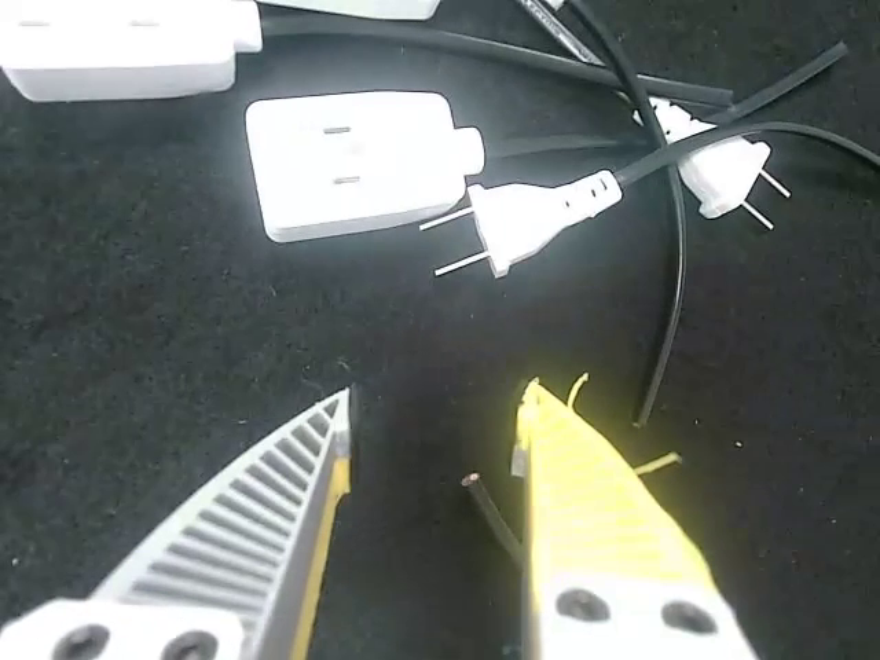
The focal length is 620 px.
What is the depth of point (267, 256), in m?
0.16
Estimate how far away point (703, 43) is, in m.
0.19
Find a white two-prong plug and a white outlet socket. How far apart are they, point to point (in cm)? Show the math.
White two-prong plug: at (530, 222), depth ≈ 16.0 cm
White outlet socket: at (349, 164), depth ≈ 14.7 cm
Difference in the image plane ≈ 4.6 cm
Depth difference = 16.0 − 14.7 = 1.3 cm
Straight-line distance = √(difference in the image plane² + depth difference²) = √(4.6² + 1.3²) = 4.8 cm
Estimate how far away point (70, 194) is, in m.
0.15
